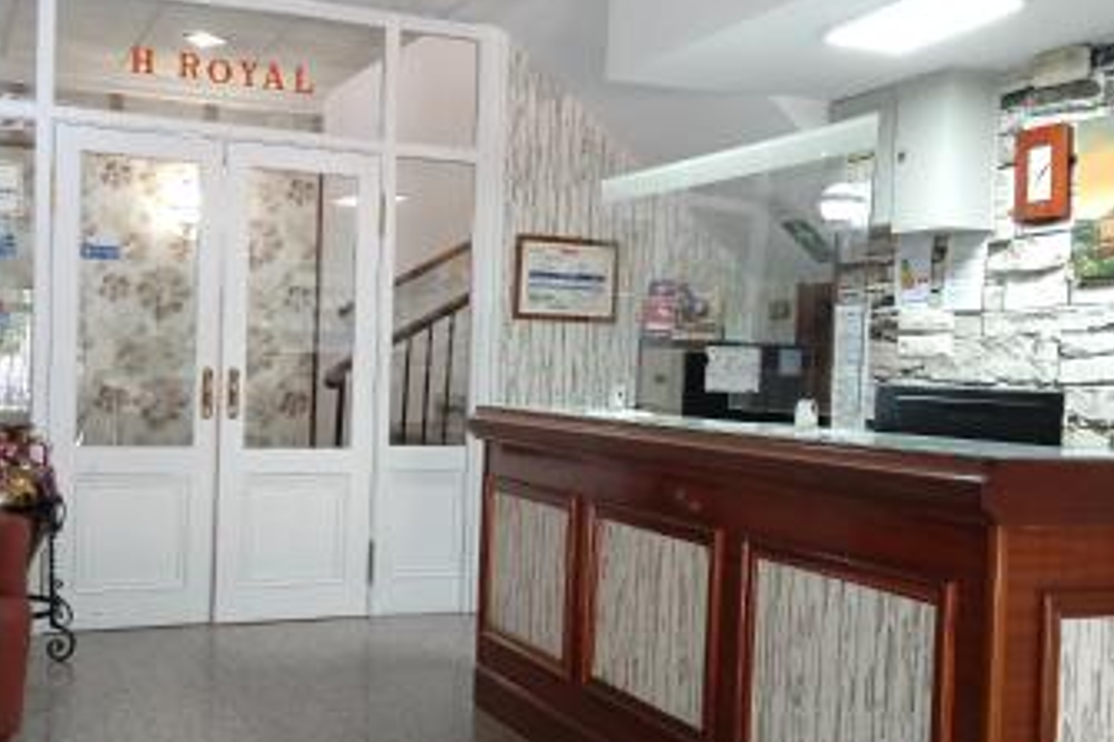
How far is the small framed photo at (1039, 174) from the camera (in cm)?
502.7
